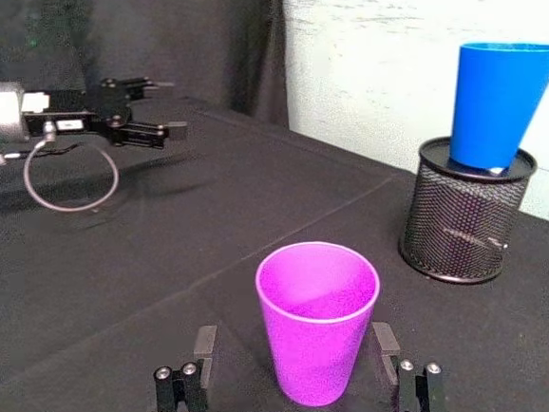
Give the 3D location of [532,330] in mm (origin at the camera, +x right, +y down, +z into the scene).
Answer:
(183, 89, 265)

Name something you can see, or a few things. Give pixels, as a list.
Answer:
- purple cup (316, 319)

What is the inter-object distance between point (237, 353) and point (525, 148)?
60.9 centimetres

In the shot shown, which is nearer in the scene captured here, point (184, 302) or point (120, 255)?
point (184, 302)

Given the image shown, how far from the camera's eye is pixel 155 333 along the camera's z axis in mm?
267

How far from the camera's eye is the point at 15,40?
0.671 m

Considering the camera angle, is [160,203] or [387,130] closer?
[160,203]

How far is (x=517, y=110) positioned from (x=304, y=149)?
0.348 m

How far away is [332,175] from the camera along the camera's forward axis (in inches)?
19.64

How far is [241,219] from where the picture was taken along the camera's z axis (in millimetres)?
405

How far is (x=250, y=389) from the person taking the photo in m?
0.227

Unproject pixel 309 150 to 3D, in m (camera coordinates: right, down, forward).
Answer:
(0.053, -0.085, 0.575)

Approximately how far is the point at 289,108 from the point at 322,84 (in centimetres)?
15.4

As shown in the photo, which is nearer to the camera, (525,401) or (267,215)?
(525,401)

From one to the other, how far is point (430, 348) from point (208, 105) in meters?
0.687

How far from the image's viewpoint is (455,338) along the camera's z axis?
0.260 meters

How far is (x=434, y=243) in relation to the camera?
0.306 meters

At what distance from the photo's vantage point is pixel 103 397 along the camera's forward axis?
223 mm
